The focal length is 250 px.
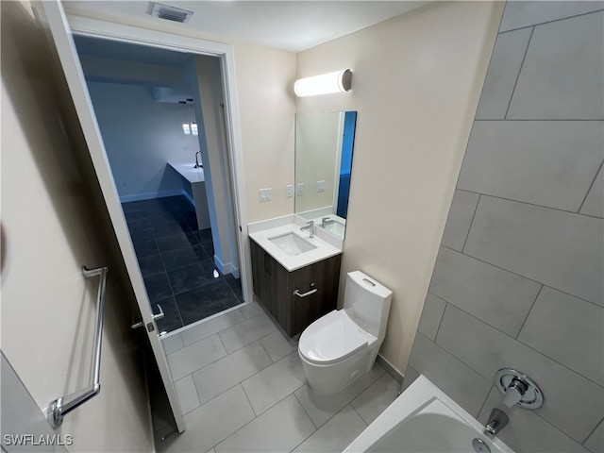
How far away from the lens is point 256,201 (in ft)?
7.28

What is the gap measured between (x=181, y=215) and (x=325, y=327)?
407cm

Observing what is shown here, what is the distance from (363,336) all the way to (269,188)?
1.43 metres

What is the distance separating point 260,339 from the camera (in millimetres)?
2150

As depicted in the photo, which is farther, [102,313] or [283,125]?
[283,125]

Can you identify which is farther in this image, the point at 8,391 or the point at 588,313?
the point at 588,313

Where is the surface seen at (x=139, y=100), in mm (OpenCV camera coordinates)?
(-3407, -2637, 5168)

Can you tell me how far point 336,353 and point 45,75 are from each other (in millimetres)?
1981

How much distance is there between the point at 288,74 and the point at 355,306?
6.23ft

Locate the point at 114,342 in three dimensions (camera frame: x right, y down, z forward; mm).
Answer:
(-902, 557, 1189)

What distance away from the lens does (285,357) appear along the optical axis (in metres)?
2.00

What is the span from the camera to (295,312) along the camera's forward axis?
77.7 inches

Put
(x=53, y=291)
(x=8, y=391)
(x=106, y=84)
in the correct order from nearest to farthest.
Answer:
(x=8, y=391) < (x=53, y=291) < (x=106, y=84)

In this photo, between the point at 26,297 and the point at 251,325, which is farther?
the point at 251,325

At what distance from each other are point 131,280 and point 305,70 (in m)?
1.87

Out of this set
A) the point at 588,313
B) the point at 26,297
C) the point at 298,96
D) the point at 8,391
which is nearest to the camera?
the point at 8,391

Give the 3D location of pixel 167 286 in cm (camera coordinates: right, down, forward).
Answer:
(-151, 67, 277)

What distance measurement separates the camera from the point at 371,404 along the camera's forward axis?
169 cm

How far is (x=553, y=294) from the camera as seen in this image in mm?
914

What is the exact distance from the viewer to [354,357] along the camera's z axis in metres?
1.58

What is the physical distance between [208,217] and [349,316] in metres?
3.14

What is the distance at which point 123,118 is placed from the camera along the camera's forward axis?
5.11 m

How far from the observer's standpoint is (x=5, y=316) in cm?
45
